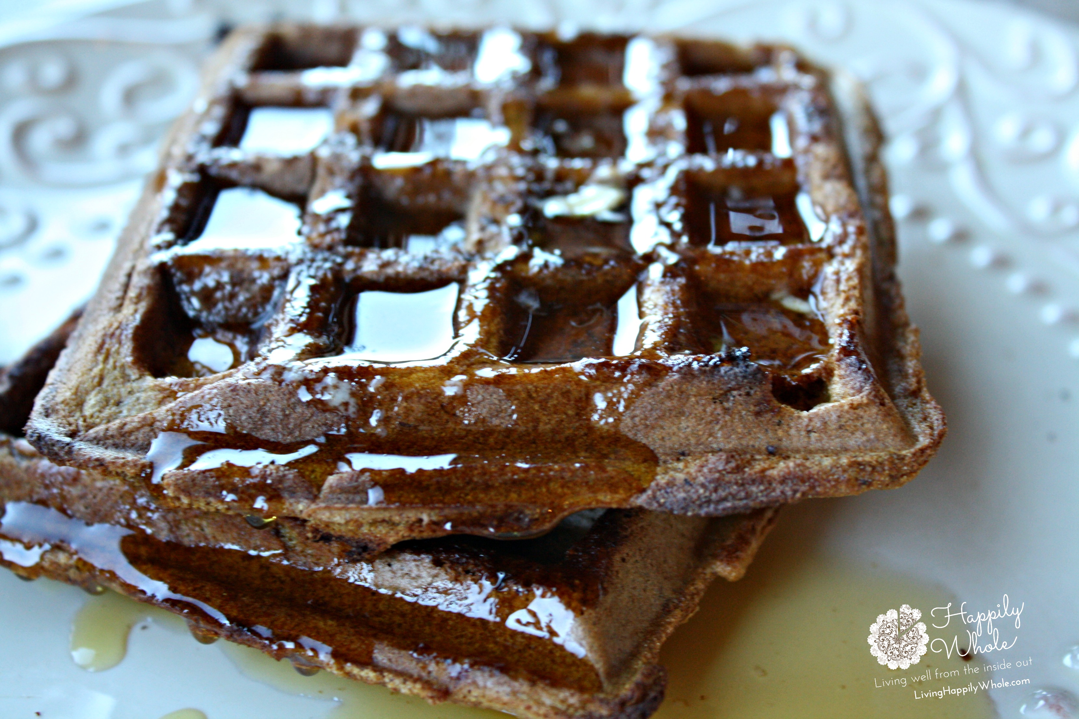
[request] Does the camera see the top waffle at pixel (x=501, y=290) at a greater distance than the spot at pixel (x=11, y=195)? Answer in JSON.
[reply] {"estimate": false}
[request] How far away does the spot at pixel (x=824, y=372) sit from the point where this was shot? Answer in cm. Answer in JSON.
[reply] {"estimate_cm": 17.8}
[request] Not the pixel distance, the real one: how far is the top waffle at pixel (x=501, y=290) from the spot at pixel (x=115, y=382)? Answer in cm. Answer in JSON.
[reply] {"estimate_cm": 5.0}
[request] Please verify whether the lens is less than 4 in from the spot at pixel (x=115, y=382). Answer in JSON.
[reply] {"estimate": false}
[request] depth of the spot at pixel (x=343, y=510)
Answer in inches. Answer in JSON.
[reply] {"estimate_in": 6.6}
